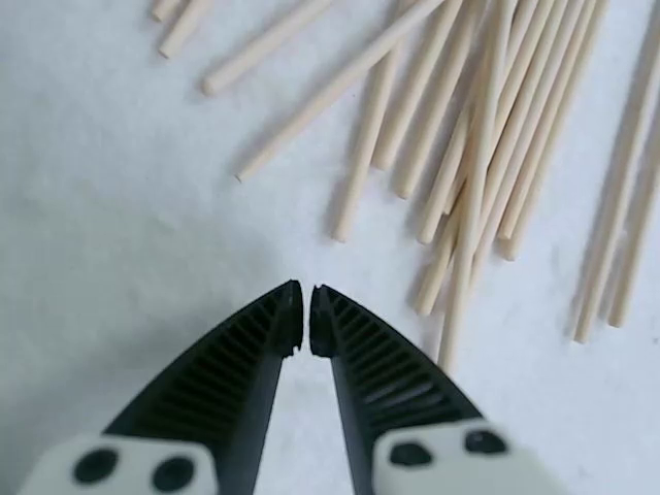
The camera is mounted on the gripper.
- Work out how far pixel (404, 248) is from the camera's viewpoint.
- About 6.6 inches.
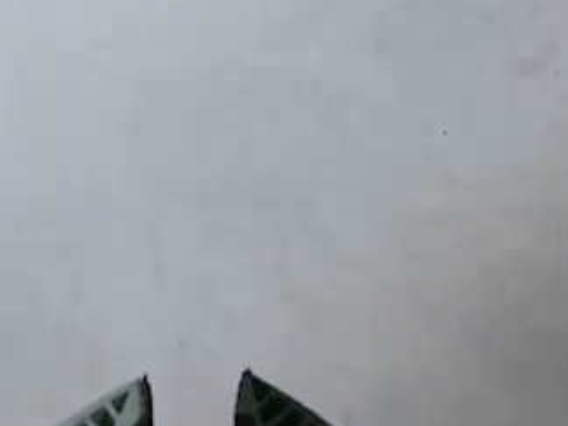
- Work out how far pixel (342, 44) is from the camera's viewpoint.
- About 8.6 inches.
